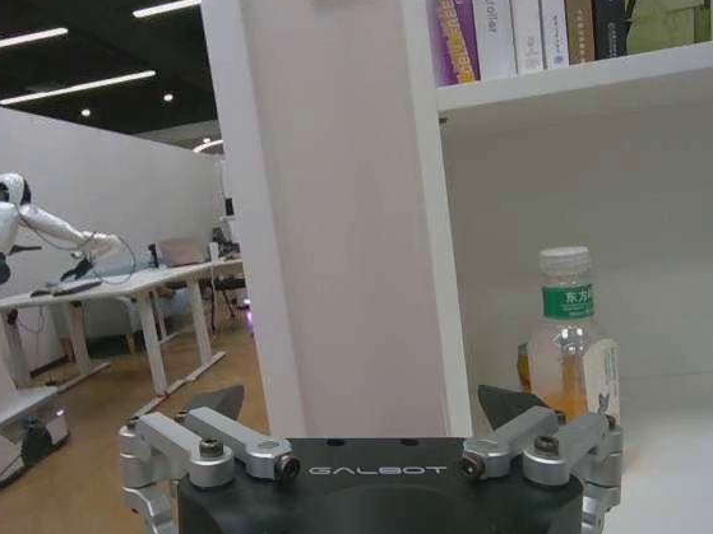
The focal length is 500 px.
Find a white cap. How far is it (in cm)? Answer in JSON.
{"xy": [559, 260], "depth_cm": 41.6}
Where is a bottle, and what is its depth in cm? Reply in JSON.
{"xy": [570, 352], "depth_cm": 41.3}
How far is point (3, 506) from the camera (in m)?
2.055
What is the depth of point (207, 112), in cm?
650.1
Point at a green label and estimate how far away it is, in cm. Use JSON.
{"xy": [565, 303], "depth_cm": 41.7}
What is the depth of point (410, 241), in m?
0.655
